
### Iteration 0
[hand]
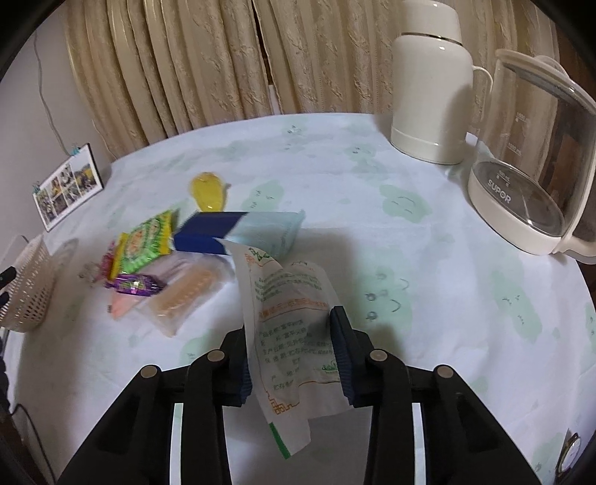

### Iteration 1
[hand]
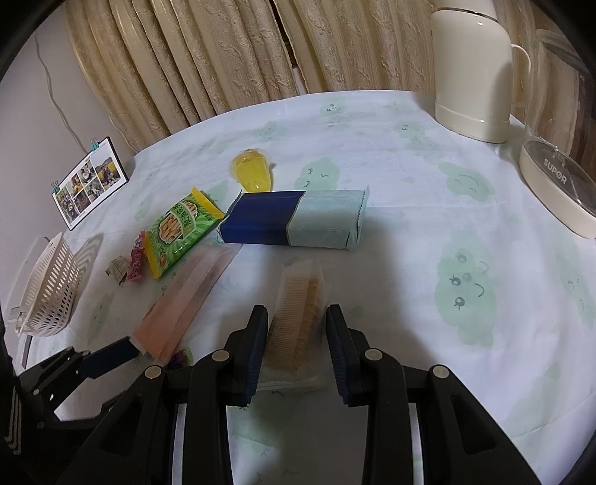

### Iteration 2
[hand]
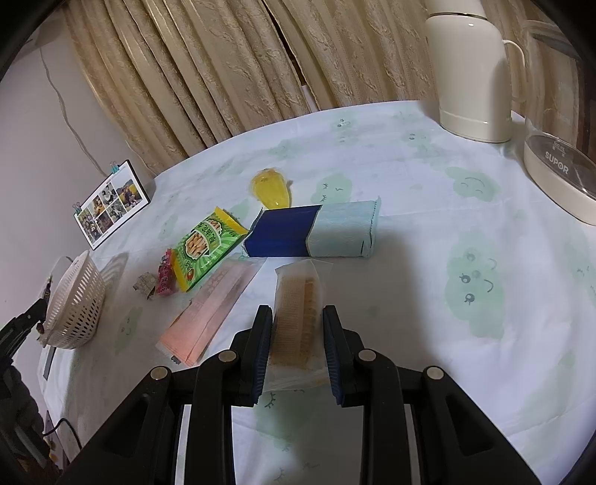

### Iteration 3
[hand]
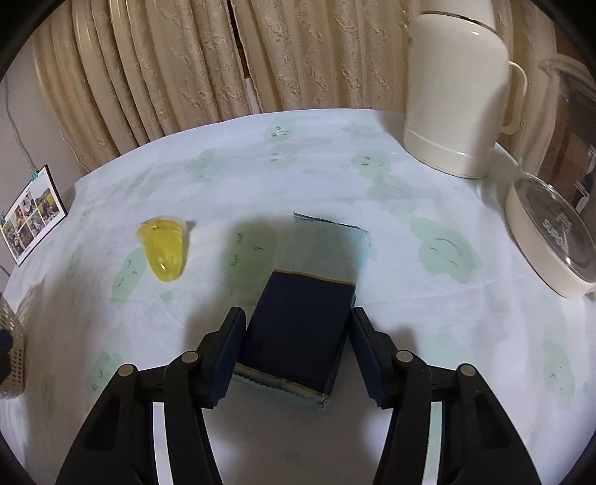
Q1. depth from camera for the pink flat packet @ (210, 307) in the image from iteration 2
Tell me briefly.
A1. Estimated at 172 mm.


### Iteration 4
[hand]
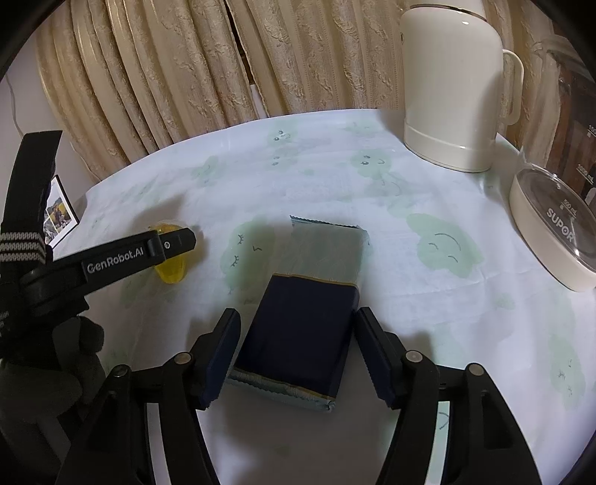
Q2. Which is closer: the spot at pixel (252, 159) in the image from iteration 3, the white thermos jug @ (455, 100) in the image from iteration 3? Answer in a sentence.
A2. The white thermos jug @ (455, 100) in the image from iteration 3 is nearer the lens.

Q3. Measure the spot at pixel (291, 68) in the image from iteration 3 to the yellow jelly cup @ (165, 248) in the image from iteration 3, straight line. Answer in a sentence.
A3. It's about 639 mm.

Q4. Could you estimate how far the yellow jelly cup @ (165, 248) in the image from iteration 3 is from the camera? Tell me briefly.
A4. Approximately 157 mm.

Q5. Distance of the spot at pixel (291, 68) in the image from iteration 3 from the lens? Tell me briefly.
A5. Estimated at 502 mm.

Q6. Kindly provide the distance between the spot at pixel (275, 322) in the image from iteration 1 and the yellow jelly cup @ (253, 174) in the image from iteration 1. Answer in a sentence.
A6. The distance is about 155 mm.

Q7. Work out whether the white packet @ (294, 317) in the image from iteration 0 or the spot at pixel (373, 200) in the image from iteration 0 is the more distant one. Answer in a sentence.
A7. The spot at pixel (373, 200) in the image from iteration 0 is further.

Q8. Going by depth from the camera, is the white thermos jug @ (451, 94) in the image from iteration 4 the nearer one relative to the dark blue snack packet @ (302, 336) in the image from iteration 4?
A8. Nope

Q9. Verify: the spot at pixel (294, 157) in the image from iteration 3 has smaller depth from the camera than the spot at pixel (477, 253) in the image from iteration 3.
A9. Nope

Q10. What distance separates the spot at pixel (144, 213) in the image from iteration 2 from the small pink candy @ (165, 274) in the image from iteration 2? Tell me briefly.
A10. roughly 365 mm

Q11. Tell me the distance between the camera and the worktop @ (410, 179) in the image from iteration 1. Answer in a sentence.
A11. I'd estimate 184 mm.

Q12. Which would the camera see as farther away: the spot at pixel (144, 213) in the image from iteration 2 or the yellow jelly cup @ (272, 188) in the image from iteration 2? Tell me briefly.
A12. the spot at pixel (144, 213) in the image from iteration 2

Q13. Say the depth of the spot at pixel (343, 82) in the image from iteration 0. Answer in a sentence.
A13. I'd estimate 660 mm.

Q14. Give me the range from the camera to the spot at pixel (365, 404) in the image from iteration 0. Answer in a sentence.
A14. It's 65 mm away.

